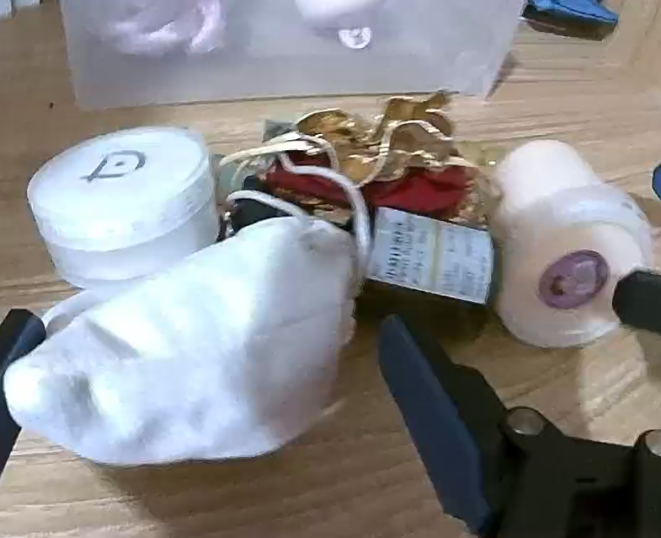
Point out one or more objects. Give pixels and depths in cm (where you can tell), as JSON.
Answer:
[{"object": "white cloth pouch", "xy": [190, 360], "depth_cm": 9.1}, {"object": "pink coiled cable", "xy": [169, 27]}]

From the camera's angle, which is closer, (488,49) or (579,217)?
(579,217)

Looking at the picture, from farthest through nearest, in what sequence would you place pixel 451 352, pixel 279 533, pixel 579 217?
pixel 451 352 → pixel 579 217 → pixel 279 533

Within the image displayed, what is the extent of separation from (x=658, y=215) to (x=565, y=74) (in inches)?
6.14

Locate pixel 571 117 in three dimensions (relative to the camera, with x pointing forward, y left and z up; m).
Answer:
(0.333, -0.178, 0.098)

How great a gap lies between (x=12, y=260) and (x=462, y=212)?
0.558 ft

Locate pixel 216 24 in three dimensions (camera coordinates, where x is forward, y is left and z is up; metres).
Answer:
(0.215, 0.050, 0.112)

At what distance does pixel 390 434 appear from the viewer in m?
0.168

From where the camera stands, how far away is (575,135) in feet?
1.045

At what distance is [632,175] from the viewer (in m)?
0.306

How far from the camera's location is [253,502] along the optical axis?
0.144 metres

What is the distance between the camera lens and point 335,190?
0.167 m

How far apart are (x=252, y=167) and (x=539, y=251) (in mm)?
105

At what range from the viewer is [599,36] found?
0.460 meters

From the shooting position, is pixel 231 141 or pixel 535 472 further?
pixel 231 141

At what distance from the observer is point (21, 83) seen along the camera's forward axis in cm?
23.3

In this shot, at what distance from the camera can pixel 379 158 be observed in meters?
0.147

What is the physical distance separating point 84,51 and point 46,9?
143 mm
